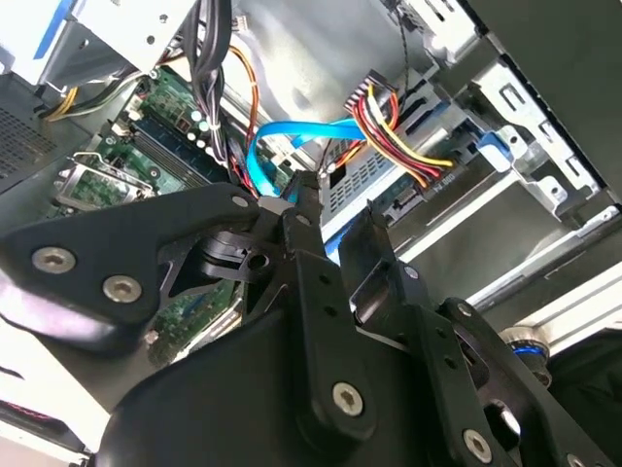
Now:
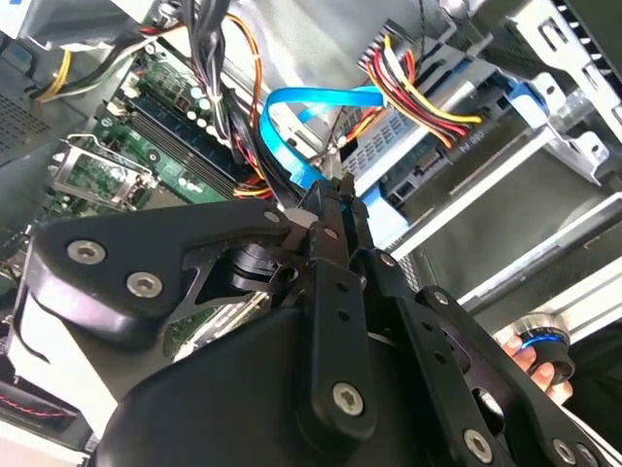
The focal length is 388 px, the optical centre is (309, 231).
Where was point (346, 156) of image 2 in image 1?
[335, 182]
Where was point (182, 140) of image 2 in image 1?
[181, 160]
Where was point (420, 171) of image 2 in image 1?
[399, 205]
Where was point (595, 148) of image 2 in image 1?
[554, 190]
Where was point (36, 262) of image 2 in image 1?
moved
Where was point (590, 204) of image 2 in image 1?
[554, 237]
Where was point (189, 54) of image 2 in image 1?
[190, 81]
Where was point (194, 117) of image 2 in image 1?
[194, 138]
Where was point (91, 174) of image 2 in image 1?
[94, 188]
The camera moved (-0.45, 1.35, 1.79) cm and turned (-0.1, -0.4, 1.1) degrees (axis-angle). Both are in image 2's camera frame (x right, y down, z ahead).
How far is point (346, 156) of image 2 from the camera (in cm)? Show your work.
In image 1: (335, 182)
Lens distortion: small
Without the rotation = (335, 182) rotated by (0.1, 0.4, -1.1) degrees = (337, 181)
Shift in y = 181 - 156 = 25 px
Pixels from centre = 181 - 231 = -50 px
Depth = (focal length * move down - pixels from centre * move ahead) / shift = (388 * 1.35 - (-50) * 1.79) / 25 = (523.8 - (-89.5)) / 25 = 613.3 / 25 = 24.5 cm
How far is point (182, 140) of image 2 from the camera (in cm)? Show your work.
In image 1: (181, 160)
Lens distortion: small
Without the rotation = (181, 160) rotated by (0.1, 0.4, -1.1) degrees = (183, 162)
Shift in y = 162 - 140 = 22 px
Pixels from centre = 162 - 231 = -69 px
Depth = (focal length * move down - pixels from centre * move ahead) / shift = (388 * 1.35 - (-69) * 1.79) / 22 = (523.8 - (-123.51)) / 22 = 647.31 / 22 = 29.4 cm
